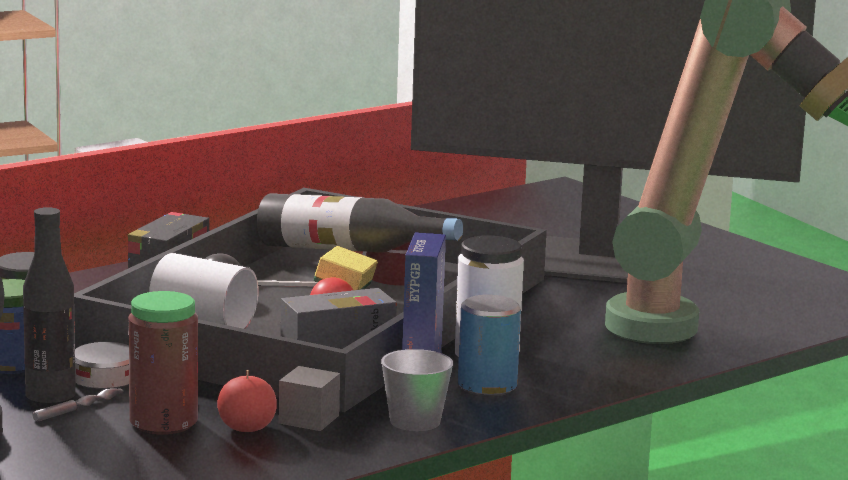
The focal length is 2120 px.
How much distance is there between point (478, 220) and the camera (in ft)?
10.096

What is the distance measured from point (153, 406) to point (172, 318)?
0.356ft

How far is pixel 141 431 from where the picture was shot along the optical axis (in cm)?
247.3

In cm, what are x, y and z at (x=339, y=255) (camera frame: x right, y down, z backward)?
(-11.5, 2.1, -289.9)

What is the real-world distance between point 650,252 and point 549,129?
374 millimetres

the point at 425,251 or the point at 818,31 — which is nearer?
the point at 425,251

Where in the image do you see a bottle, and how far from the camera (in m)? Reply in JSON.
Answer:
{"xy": [49, 316], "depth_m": 2.516}

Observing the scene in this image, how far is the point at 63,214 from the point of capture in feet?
10.250

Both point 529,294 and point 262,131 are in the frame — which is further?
point 262,131

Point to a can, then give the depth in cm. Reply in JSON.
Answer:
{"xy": [489, 345], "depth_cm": 259.2}

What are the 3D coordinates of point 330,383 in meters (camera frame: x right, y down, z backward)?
(-0.110, 0.169, -2.500)

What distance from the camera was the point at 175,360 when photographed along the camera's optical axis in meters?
2.437

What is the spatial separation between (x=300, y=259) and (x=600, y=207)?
44.8 cm

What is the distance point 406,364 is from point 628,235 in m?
0.413

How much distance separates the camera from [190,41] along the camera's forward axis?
21.202 feet

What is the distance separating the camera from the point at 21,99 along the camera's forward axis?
6.257m

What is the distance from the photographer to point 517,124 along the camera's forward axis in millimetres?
3106

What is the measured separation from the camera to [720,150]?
3.057 meters

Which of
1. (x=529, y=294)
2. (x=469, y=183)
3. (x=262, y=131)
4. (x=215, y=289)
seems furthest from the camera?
(x=469, y=183)
